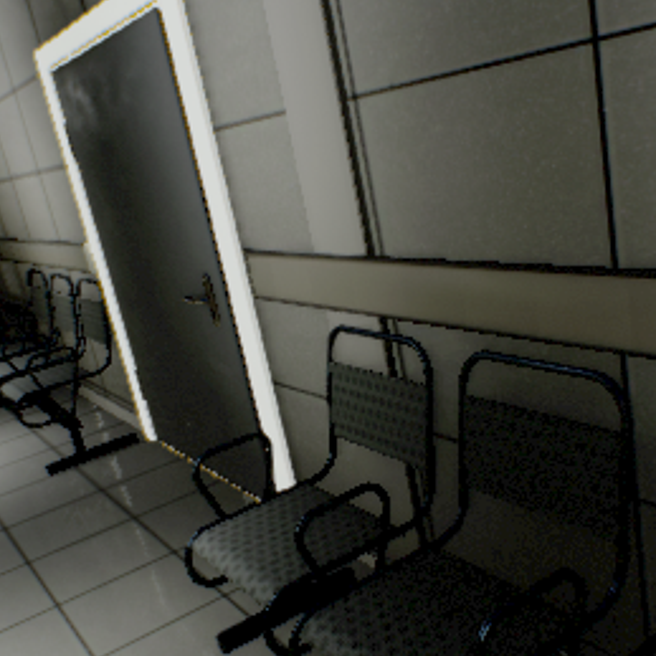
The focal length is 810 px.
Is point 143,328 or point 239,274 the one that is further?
point 143,328

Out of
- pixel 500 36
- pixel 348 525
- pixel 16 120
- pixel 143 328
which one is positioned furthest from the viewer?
pixel 16 120

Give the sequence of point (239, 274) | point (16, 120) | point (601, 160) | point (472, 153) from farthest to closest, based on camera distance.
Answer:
point (16, 120) → point (239, 274) → point (472, 153) → point (601, 160)

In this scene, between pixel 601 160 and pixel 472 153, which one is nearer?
pixel 601 160

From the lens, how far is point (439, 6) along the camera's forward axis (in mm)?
1895

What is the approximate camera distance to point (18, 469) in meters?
4.81

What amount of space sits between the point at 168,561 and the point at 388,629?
1743 millimetres

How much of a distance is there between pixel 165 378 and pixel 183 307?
2.20 feet

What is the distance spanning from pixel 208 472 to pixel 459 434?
2310 mm

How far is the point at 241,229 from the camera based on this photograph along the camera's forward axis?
3.08m

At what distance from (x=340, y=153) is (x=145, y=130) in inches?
55.8

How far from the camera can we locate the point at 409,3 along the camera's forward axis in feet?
6.49

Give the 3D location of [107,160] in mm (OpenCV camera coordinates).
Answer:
(-1045, -777, 3984)

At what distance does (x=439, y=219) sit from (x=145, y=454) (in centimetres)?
302

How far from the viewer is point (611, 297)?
1641 millimetres

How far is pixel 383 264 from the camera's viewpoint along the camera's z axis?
2287 mm

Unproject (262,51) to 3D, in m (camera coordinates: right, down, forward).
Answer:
(-0.20, -0.84, 2.59)

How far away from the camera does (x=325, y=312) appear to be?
8.97 ft

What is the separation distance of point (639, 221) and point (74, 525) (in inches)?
123

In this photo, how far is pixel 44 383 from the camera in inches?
187

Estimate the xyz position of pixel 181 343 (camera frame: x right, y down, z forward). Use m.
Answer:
(-0.70, 0.09, 3.90)

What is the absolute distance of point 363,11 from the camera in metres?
2.13
